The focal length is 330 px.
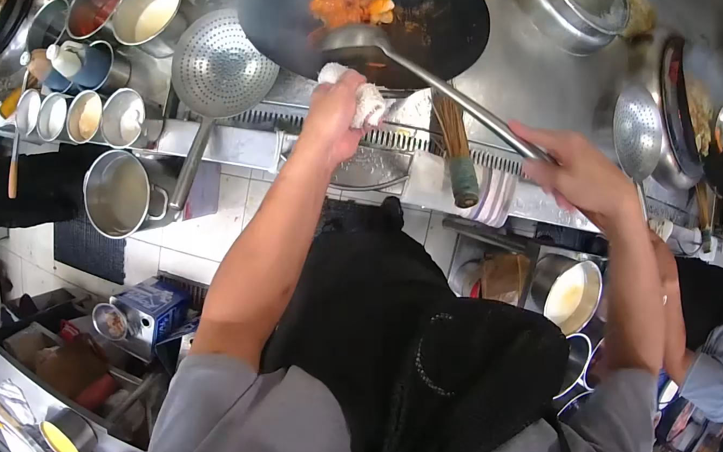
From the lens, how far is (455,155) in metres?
0.619

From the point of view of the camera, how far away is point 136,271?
142.1 cm

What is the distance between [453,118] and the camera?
62.9 cm

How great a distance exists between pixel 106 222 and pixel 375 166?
860 mm

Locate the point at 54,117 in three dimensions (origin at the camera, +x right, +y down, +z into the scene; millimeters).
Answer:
(-736, -248, 511)

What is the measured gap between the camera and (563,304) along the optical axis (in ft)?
2.131

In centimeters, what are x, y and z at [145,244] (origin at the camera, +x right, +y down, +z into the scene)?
(-107.2, 11.6, 141.6)

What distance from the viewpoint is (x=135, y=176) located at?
35.53 inches

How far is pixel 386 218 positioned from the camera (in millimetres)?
1415

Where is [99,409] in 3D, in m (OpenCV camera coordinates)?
(-0.789, 0.625, 0.689)

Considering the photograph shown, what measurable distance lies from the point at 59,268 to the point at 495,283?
7.630ft

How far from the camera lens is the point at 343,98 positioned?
0.346m

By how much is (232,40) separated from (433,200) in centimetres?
54.5

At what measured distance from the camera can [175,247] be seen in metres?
1.442

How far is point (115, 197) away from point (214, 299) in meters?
0.859

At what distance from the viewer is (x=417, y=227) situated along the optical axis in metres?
1.469
